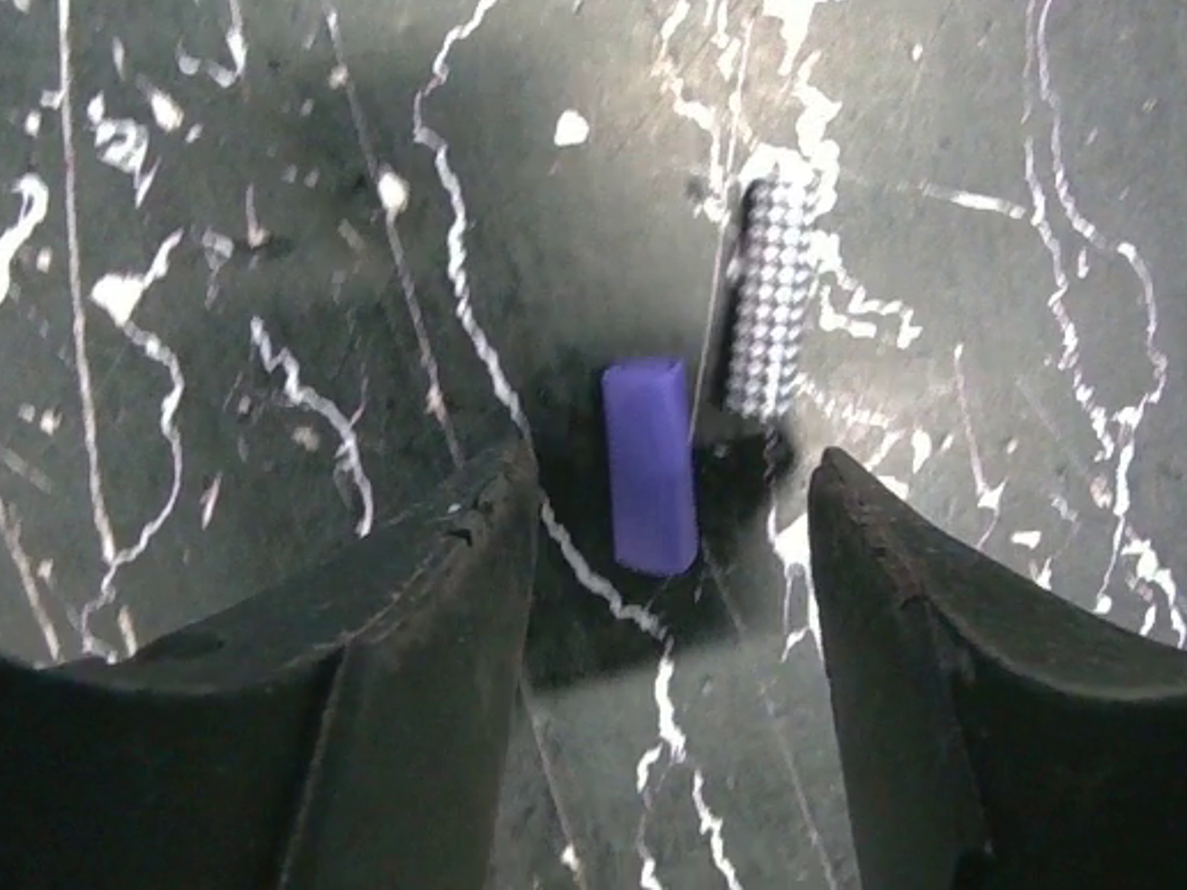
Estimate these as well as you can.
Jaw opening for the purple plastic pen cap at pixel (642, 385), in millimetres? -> 12 millimetres
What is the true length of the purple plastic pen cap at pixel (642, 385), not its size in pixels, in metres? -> 0.032 metres
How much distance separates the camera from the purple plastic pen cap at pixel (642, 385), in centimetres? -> 14.3 centimetres
